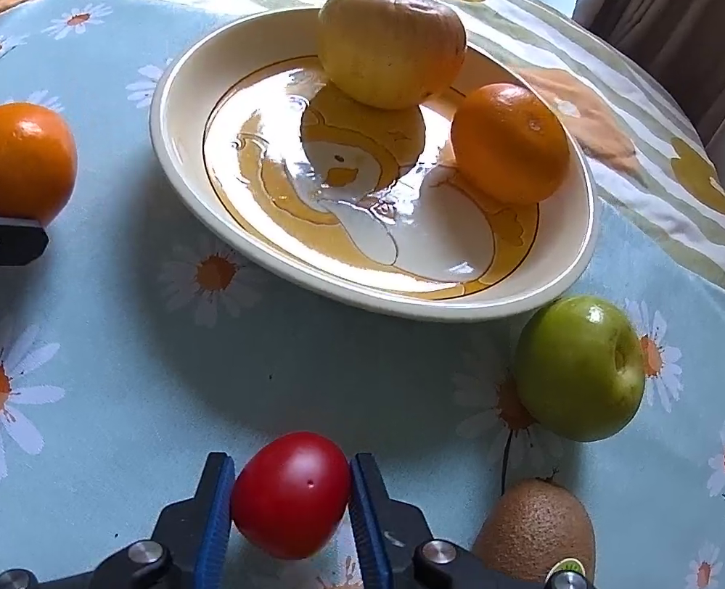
**Who's closer to the camera, point [257, 273] or point [666, 392]?**
point [257, 273]

**Tell which is farther away: point [329, 29] or point [624, 178].**
point [624, 178]

**how far away is point [509, 98] from the camera in this shot
(Unit: mm) Just the number.**
176

**Give the depth of point [430, 144] relative to the camera. (Unit: mm) Just the number.**
213

